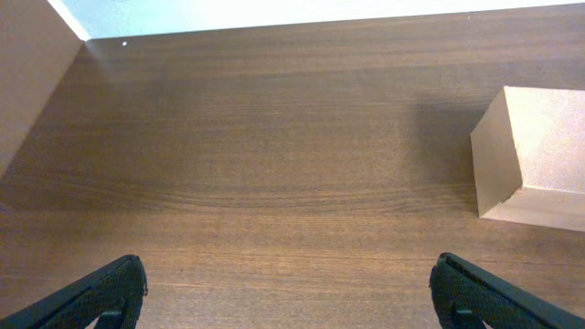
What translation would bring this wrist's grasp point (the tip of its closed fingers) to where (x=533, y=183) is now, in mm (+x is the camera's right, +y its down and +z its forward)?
(234, -16, 189)

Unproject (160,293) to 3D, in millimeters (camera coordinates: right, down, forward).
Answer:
(-167, 161, 370)

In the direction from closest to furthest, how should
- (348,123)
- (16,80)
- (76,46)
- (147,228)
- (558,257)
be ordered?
(558,257)
(147,228)
(348,123)
(16,80)
(76,46)

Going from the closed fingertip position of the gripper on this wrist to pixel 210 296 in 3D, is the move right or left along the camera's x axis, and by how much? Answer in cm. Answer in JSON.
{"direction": "left", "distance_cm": 10.0}

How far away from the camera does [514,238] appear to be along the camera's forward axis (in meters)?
0.36

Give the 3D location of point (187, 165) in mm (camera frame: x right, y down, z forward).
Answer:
(-166, 1, 466)

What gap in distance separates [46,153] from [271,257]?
445 millimetres

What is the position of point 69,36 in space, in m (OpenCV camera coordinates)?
(-0.485, -0.279, 0.634)

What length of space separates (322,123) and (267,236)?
0.20m

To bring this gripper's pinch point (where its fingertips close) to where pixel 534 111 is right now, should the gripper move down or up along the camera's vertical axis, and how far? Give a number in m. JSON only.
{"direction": "up", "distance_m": 0.094}

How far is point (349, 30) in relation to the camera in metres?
0.59

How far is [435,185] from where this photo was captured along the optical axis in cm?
40.5

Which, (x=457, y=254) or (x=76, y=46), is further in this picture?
(x=76, y=46)

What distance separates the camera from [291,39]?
59.7cm

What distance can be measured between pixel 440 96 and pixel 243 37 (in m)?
0.40

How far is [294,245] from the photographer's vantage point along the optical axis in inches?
15.08

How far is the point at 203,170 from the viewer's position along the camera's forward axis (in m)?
0.46

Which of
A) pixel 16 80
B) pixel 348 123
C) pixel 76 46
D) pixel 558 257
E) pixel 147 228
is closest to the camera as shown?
pixel 558 257

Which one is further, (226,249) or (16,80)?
(16,80)

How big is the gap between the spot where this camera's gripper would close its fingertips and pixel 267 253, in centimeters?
29.9

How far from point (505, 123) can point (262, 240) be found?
0.32m

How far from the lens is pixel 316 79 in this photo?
53.3 centimetres

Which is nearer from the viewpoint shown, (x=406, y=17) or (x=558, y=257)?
(x=558, y=257)

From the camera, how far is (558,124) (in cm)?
31.5

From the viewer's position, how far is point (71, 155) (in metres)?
0.50

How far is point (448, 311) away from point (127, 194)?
0.47m

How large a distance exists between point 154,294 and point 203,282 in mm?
63
